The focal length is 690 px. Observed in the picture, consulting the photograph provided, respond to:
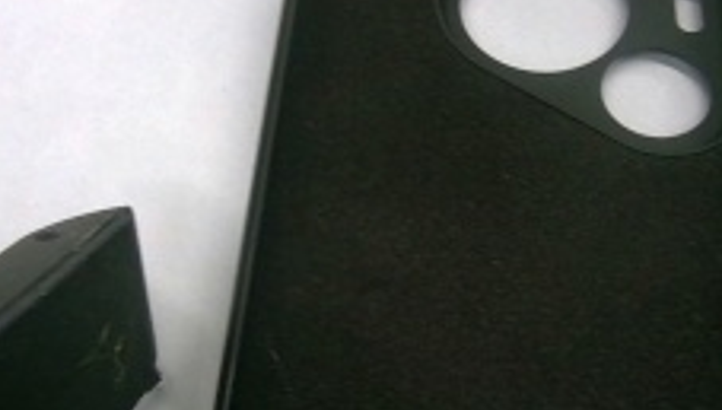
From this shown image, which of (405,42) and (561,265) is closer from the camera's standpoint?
(561,265)

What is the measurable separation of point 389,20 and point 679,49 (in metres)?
0.048

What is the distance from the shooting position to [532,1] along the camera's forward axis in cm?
12.0

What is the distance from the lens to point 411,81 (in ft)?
0.372

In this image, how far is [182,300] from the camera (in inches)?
4.09

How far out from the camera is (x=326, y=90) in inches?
4.51

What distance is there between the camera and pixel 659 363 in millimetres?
88

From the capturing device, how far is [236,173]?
0.113 metres

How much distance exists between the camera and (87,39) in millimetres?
130

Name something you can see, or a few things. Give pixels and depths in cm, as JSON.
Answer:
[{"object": "black phone case", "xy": [523, 325], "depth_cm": 9.3}]

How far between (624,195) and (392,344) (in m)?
0.041

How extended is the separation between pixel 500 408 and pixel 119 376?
0.154 ft

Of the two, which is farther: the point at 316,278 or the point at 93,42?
the point at 93,42

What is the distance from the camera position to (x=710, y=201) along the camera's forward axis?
97 millimetres

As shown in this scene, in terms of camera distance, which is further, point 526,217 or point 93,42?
point 93,42

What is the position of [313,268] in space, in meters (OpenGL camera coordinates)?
(-0.007, -0.009, -0.101)

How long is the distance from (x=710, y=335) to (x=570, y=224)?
0.96 inches

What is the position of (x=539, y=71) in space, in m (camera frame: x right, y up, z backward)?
(0.029, 0.022, -0.113)
